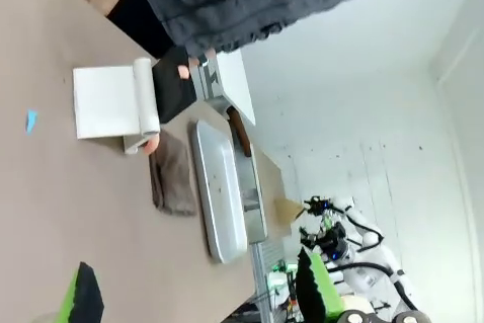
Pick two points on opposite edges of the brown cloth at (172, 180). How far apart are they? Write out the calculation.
True size ~ 16.8 cm
Opposite edges: (167, 133), (176, 215)
Size in pixels = sqrt((176 - 167)**2 + (215 - 133)**2) = 82 px
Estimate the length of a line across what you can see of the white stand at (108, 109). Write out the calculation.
True size ~ 11.0 cm
Opposite edges: (75, 114), (155, 103)
Size in pixels = sqrt((155 - 75)**2 + (114 - 103)**2) = 81 px
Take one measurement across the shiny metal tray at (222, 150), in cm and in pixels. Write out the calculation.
True size ~ 37.4 cm
Opposite edges: (208, 124), (230, 260)
Size in pixels = sqrt((230 - 208)**2 + (260 - 124)**2) = 138 px
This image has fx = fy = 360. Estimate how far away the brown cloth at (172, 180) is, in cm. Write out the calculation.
Depth = focal length * true size / size in pixels = 360 * 16.8 / 82 = 73.8 cm
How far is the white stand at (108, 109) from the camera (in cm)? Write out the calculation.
Depth = focal length * true size / size in pixels = 360 * 11.0 / 81 = 48.9 cm
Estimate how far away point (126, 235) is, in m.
0.531
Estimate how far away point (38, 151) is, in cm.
39.1
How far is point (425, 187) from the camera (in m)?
3.631
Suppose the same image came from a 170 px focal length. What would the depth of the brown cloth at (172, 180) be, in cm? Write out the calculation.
Depth = focal length * true size / size in pixels = 170 * 16.8 / 82 = 34.8 cm
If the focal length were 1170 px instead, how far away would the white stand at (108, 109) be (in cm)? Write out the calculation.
Depth = focal length * true size / size in pixels = 1170 * 11.0 / 81 = 158.9 cm
